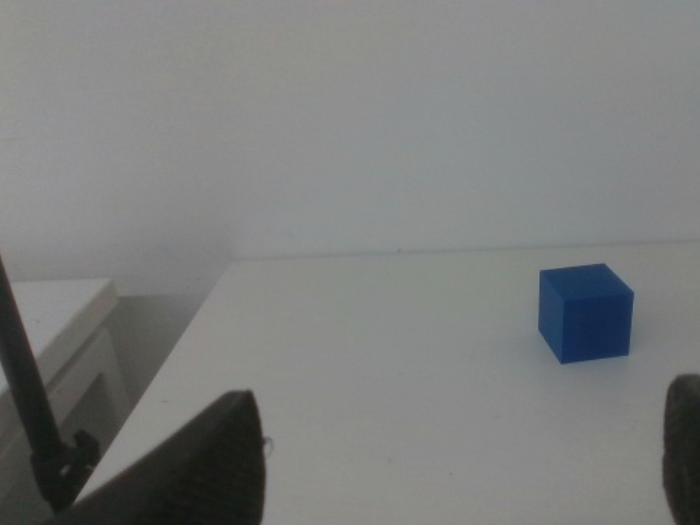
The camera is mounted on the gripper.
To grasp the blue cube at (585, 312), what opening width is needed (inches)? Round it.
roughly 3 inches

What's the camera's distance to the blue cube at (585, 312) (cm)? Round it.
Around 45 centimetres.

